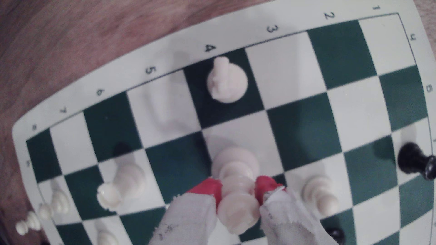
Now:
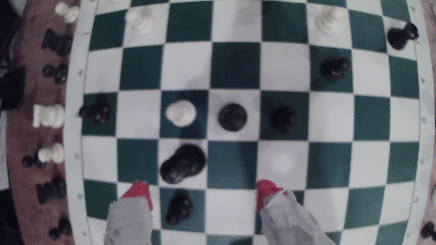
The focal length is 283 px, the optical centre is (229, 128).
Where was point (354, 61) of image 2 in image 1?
[357, 220]
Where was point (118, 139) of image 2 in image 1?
out of view
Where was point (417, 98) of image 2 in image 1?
[431, 208]
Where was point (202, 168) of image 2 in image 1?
out of view
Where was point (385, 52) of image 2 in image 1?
[396, 185]
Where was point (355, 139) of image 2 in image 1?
out of view
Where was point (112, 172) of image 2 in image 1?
out of view
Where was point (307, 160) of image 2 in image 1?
out of view
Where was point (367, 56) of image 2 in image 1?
[373, 205]
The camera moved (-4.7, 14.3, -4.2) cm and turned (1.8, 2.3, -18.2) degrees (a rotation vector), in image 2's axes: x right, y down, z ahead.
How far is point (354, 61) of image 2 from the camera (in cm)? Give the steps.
Same point in image 1: (357, 220)
Lens distortion: too large to triangulate
Depth by eye ≈ 20.1 cm
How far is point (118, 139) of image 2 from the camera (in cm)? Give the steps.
Same point in image 1: out of view, so can't triangulate
Depth by eye ≈ 21.3 cm
